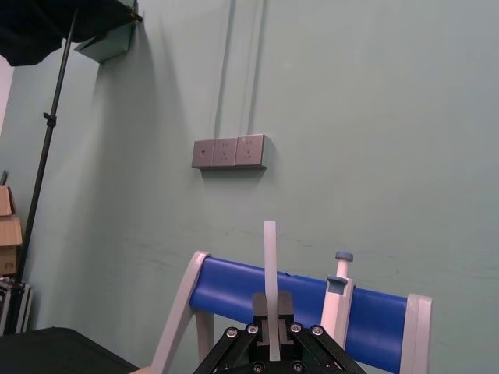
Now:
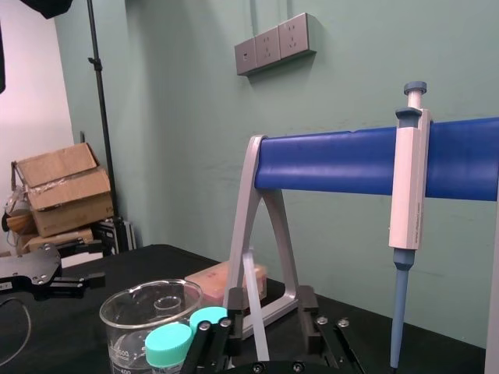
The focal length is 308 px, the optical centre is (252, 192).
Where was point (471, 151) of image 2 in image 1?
[382, 323]
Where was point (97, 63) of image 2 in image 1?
[51, 119]
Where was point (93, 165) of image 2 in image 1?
[8, 212]
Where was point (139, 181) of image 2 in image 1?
[59, 241]
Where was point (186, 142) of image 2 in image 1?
[124, 215]
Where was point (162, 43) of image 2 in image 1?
[125, 115]
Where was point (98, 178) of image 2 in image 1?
[8, 228]
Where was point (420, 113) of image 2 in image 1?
[346, 282]
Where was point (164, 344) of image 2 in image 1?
out of view
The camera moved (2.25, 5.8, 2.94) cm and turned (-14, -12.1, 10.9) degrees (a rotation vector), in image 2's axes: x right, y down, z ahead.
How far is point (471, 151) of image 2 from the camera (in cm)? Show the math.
In image 1: (382, 323)
Lens distortion: small
Corrected for the turn = (382, 323) rotated by (14, 12.1, -10.9) degrees = (473, 218)
Shift in y = 218 − 151 = 67 px
Pixels from centre = 218 − 192 = 26 px
Depth = (focal length × move down − pixels from centre × move ahead) / shift = (308 × 5.8 − 26 × 2.94) / 67 = (1786.4 − 76.44) / 67 = 1709.96 / 67 = 25.5 cm
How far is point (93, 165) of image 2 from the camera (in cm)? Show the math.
In image 1: (8, 212)
Lens distortion: small
Corrected for the turn = (8, 212) rotated by (14, 12.1, -10.9) degrees = (100, 173)
Shift in y = 173 − 165 = 8 px, too small to triangulate
Depth by eye ≈ 179.7 cm
